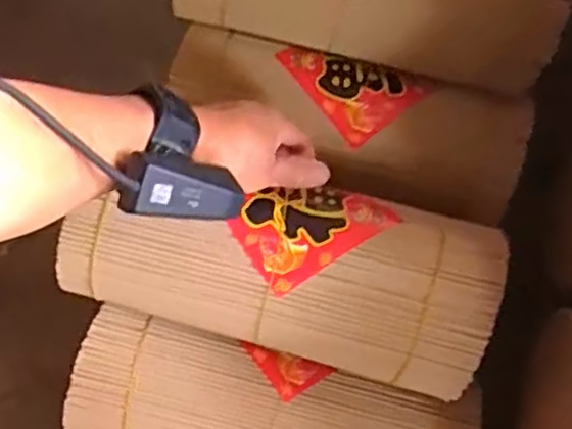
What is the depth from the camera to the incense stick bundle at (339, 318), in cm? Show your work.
Edge pixels: (69, 216), (493, 333)
Actual size across the view ~ 33.6 cm
Size in pixels = sqrt((493 - 69)**2 + (333 - 216)**2) = 440 px
Focal length ~ 680 px
Depth = focal length * actual size / size in pixels = 680 * 33.6 / 440 = 51.9 cm
